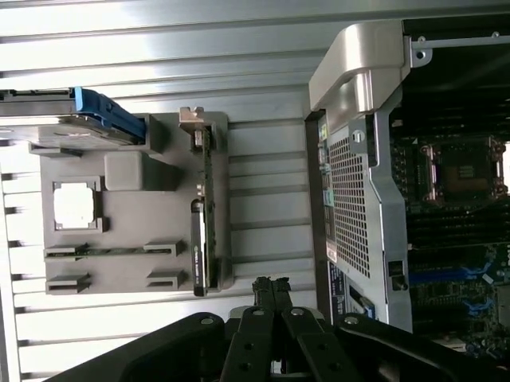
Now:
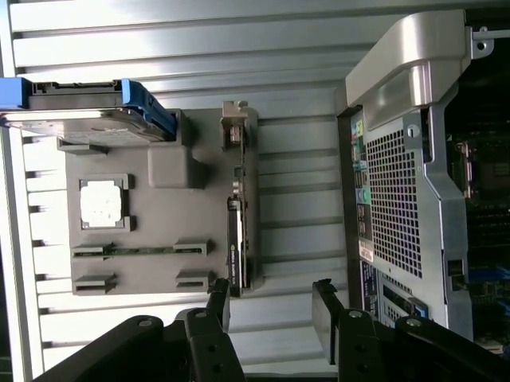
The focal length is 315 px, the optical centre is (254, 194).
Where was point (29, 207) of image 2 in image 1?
[5, 208]
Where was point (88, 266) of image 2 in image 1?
[63, 266]
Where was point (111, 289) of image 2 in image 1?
[85, 288]
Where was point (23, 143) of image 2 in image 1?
[1, 146]
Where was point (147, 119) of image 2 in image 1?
[106, 125]
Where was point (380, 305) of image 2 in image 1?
[347, 305]
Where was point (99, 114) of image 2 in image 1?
[57, 120]
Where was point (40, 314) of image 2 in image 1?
[16, 313]
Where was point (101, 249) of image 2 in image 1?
[73, 250]
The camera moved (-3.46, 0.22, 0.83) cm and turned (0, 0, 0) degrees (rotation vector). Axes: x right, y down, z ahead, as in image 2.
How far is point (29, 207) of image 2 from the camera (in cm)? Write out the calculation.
In image 1: (5, 208)
Lens distortion: small
Corrected for the turn = (5, 208) rotated by (0, 0, 0) degrees = (5, 208)
Disparity in x = 5 - 29 = -24 px
Pixels from centre = 5 - 254 = -249 px
Depth = (focal length × move right - pixels from centre × move ahead) / disparity = (315 × (-3.46) - (-249) × 0.83) / (-24) = (-1089.9 - (-206.67)) / (-24) = -883.23 / (-24) = 36.8 cm
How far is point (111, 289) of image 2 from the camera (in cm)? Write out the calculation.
In image 1: (85, 288)
Lens distortion: small
Corrected for the turn = (85, 288) rotated by (0, 0, 0) degrees = (85, 288)
Disparity in x = 85 - 111 = -26 px
Pixels from centre = 85 - 254 = -169 px
Depth = (focal length × move right - pixels from centre × move ahead) / disparity = (315 × (-3.46) - (-169) × 0.83) / (-26) = (-1089.9 - (-140.27)) / (-26) = -949.63 / (-26) = 36.5 cm
